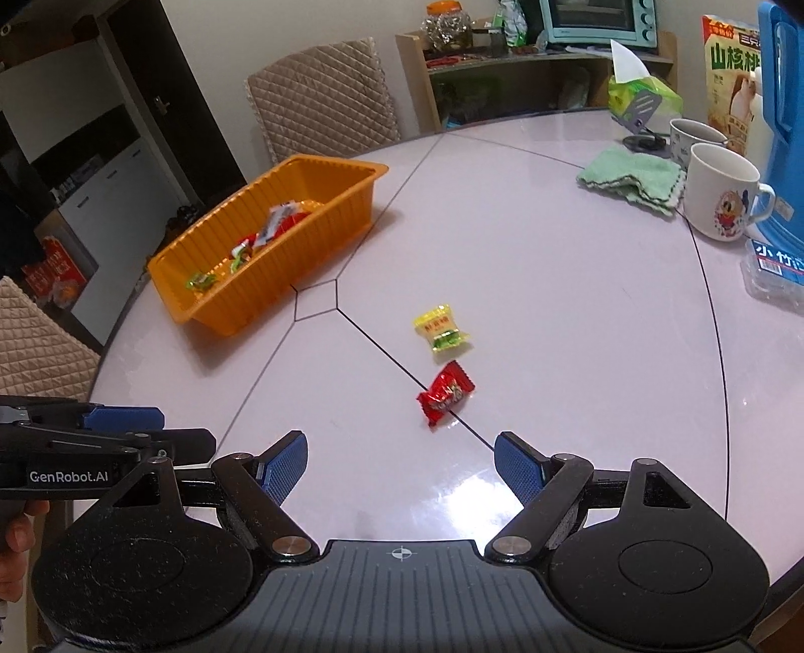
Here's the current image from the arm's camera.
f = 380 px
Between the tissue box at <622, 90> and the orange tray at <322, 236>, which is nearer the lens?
the orange tray
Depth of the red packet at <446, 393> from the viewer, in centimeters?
approximately 24 centimeters
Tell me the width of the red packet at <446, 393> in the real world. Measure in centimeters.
approximately 2 centimeters
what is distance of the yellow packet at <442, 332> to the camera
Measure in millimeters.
approximately 283 millimeters
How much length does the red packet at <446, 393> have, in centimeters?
approximately 4 centimeters
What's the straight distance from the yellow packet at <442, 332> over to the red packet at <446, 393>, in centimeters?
approximately 6 centimeters
